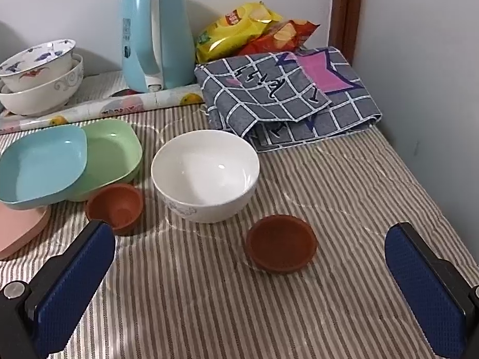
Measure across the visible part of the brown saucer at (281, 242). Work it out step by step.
Actual span ≈ 7.5 cm
Opposite edges: (244, 244), (318, 244)
Span in pixels = 318 - 244 = 74 px
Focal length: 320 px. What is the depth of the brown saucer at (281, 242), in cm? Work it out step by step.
Depth = focal length × actual span / span in pixels = 320 × 7.5 / 74 = 32.4 cm
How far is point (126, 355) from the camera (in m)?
0.23
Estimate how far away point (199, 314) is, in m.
0.27
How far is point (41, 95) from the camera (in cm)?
46.2
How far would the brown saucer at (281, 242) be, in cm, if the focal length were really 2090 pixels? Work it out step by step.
Depth = focal length × actual span / span in pixels = 2090 × 7.5 / 74 = 211.8 cm
